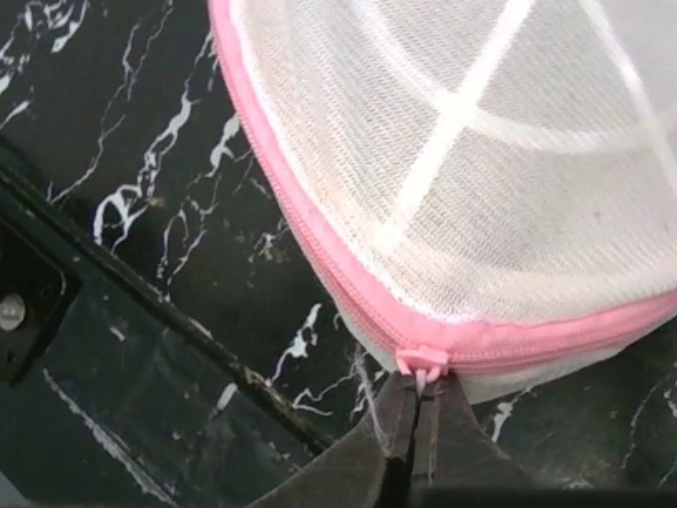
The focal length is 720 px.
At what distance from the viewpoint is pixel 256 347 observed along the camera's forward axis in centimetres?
34.3

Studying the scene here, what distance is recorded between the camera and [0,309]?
16.44 inches

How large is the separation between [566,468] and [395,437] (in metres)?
0.187

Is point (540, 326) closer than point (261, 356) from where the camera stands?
Yes

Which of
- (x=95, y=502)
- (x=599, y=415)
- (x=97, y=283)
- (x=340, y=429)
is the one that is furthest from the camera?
(x=97, y=283)

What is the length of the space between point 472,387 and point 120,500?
0.274m

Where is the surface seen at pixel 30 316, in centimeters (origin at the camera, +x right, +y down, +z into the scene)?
(-16.0, 3.4, 41.0)

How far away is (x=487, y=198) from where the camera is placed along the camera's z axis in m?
0.140

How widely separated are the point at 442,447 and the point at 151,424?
0.966 feet

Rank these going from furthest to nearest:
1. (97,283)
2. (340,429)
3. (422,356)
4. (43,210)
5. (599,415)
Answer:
(43,210) → (97,283) → (340,429) → (599,415) → (422,356)

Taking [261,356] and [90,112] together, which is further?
[90,112]

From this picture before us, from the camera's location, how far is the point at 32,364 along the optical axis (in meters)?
0.413

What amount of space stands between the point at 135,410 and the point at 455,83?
0.931 ft

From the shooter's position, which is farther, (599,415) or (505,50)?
(599,415)

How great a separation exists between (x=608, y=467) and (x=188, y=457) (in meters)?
0.198

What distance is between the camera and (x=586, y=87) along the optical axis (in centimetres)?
14.3

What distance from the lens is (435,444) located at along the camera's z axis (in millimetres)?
98

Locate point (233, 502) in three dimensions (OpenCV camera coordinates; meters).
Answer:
(-0.047, 0.115, 0.336)

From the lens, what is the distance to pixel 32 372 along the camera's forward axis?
41.1 centimetres

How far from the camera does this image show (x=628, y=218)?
0.144 meters

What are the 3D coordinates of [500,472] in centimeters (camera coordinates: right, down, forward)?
(2.0, 2.7, 8.7)

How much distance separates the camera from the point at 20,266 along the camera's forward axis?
420 millimetres

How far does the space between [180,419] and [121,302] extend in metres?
0.072
